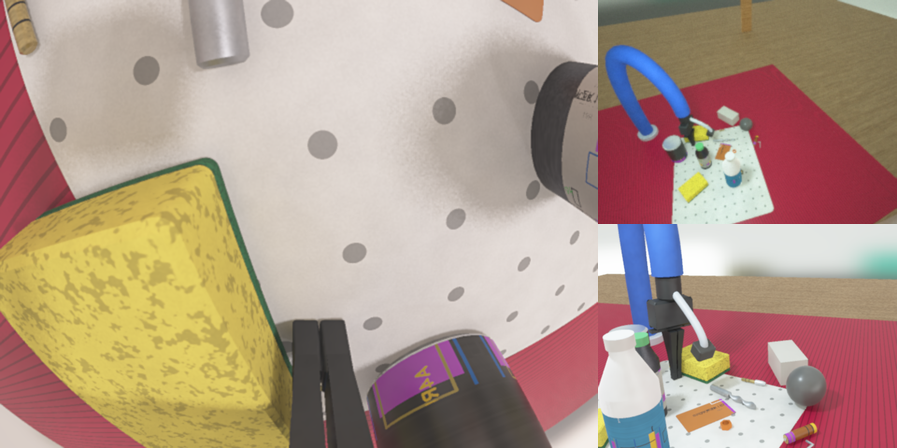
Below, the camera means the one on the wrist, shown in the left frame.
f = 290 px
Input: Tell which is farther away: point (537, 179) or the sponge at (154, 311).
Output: point (537, 179)
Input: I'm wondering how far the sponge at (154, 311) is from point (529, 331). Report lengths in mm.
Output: ~183 mm
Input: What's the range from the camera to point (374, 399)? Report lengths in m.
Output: ~0.116 m
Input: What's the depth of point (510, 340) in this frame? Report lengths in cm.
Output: ~12.6 cm
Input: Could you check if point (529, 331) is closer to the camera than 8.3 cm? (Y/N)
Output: N
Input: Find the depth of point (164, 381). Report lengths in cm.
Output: ~6.1 cm
